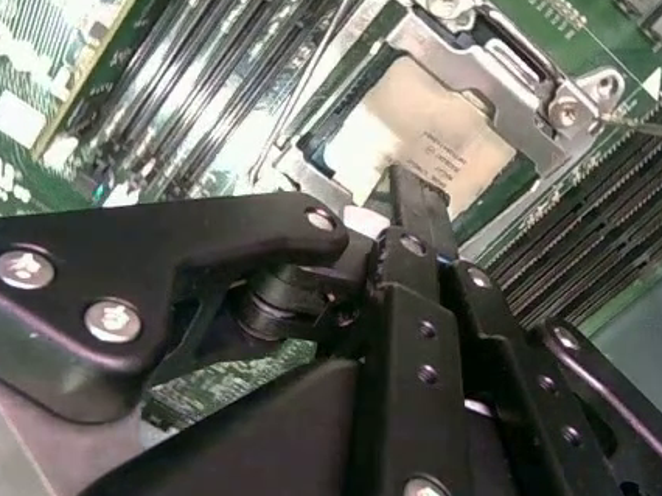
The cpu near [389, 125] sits 0.169 m from the camera.
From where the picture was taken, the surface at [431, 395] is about 0.081 m away.
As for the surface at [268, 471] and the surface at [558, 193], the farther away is the surface at [558, 193].
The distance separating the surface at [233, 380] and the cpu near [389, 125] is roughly 0.113 m.
